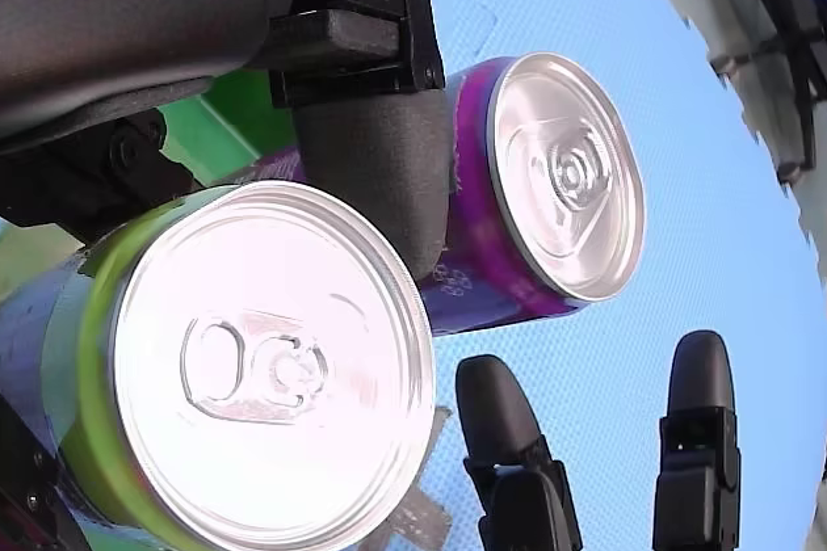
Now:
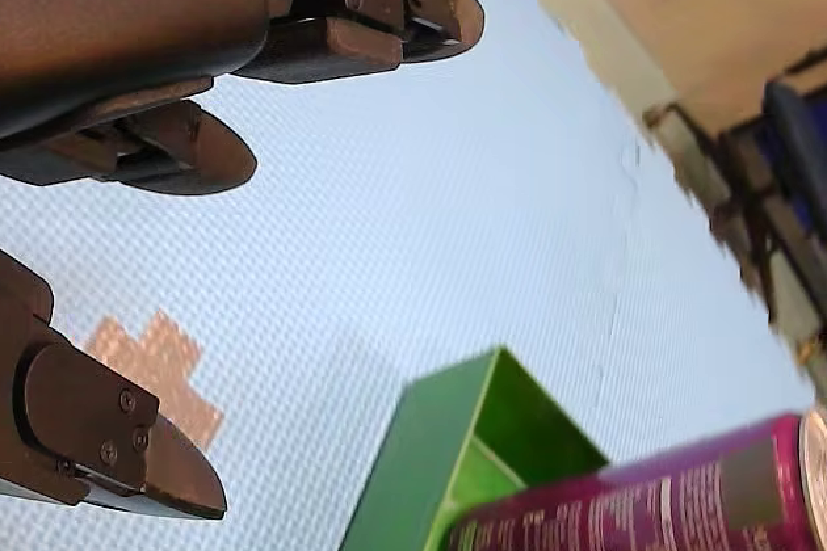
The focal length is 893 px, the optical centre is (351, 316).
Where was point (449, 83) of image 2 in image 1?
out of view
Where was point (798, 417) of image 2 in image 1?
[514, 62]
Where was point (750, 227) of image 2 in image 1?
[792, 70]
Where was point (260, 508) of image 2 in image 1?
out of view
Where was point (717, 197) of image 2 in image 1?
[765, 33]
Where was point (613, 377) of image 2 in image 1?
hidden
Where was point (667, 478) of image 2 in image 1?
hidden
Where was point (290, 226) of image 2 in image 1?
out of view
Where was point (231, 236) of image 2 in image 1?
out of view
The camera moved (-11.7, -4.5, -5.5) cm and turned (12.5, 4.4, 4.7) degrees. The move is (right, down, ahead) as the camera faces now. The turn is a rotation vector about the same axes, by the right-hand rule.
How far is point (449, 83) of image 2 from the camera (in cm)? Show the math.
Match in image 1: out of view, so can't triangulate
Depth: about 42.8 cm
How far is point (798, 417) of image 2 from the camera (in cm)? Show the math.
Match in image 1: (514, 62)
Lens distortion: too large to triangulate
Depth: about 22.9 cm
